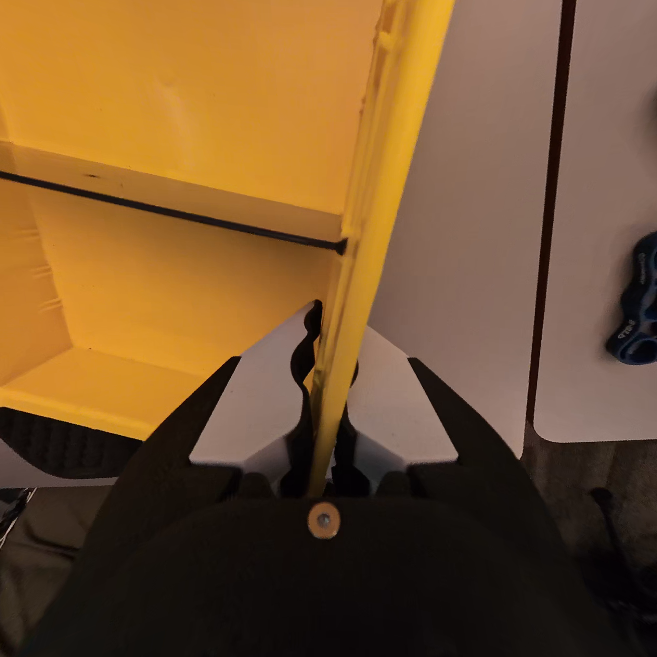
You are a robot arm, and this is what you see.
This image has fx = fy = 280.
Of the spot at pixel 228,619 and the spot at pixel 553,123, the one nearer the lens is the spot at pixel 228,619.
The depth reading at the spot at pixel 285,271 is 6.4 inches.
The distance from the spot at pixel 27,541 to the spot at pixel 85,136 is 21.7 inches.
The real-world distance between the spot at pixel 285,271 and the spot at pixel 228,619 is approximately 5.7 inches.
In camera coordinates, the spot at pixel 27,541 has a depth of 15.2 inches.
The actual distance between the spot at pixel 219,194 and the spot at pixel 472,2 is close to 5.2 inches.
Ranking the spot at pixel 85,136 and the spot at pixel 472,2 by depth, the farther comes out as the spot at pixel 85,136.
